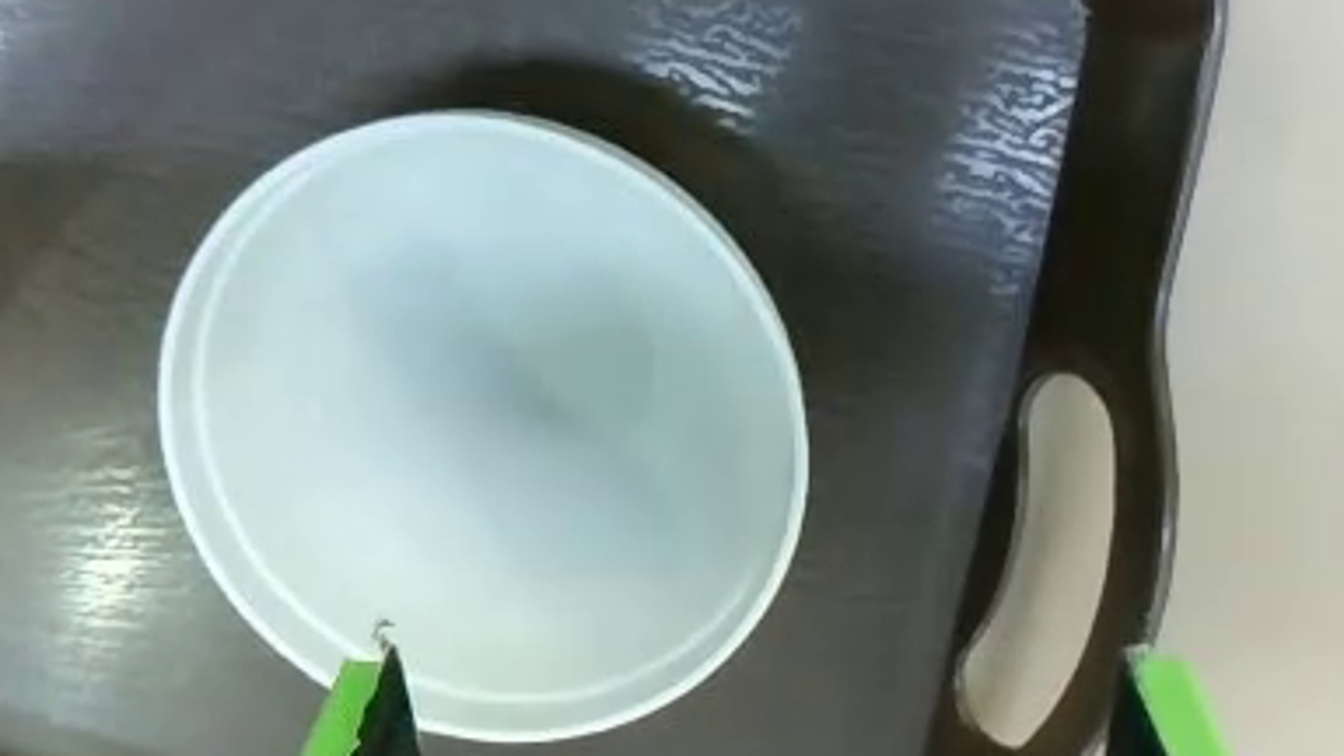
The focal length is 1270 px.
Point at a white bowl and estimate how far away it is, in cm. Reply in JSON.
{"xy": [477, 390], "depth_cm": 25.5}
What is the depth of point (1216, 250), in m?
0.247
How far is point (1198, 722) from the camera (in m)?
0.120
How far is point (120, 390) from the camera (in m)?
0.273
